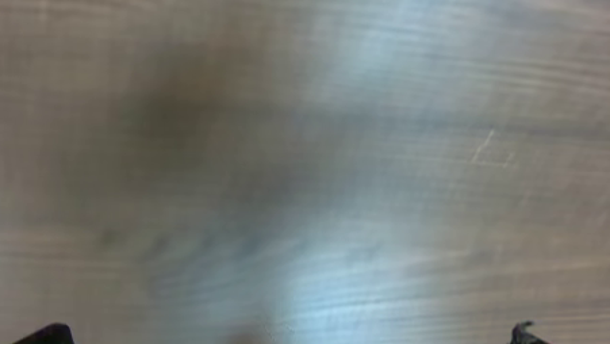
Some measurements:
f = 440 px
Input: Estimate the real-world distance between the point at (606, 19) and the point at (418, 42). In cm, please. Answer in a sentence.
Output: My estimate is 10.6 centimeters.
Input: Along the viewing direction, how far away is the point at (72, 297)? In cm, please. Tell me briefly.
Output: Looks like 30.3 centimeters.
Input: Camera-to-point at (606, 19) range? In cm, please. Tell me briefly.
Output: About 25.5 centimeters from the camera.
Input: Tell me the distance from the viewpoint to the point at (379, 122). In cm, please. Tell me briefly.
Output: 27.0 centimeters from the camera.
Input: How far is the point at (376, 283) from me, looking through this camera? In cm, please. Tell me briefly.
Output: About 30.2 centimeters from the camera.
